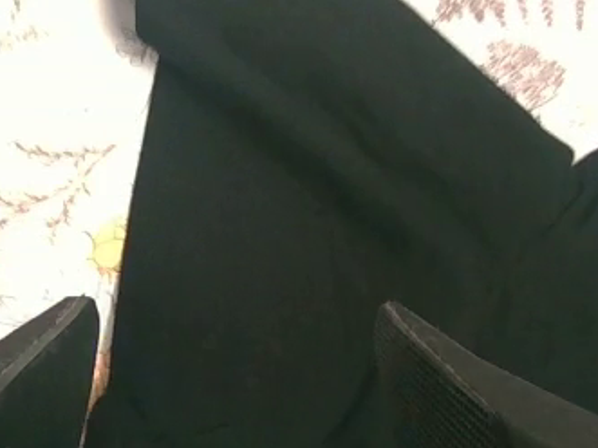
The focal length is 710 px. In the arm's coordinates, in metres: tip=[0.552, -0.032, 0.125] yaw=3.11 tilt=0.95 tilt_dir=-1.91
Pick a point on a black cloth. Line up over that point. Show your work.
Black cloth: at (333, 165)
Spot straight below the gripper: (116, 285)
Gap right in the picture ≈ 0.083 m
Gap up in the picture ≈ 0.045 m
Picture right, in the arm's axes = (cos(yaw), sin(yaw)) = (cos(3.11), sin(3.11)) = (-1.000, 0.032)
Picture up, in the arm's axes = (-sin(yaw), cos(yaw)) = (-0.032, -1.000)
Move = gap right · picture right + gap up · picture up = 0.083 · (-1.000, 0.032) + 0.045 · (-0.032, -1.000) = (-0.084, -0.042) m
Goal = tip + move = (0.552, -0.032) + (-0.084, -0.042) = (0.468, -0.074) m
Distance to move = √((-0.084)² + (-0.042)²) = 0.094 m
Lined up before the move (within 0.02 m)? 0.094 ≥ 0.02, so no
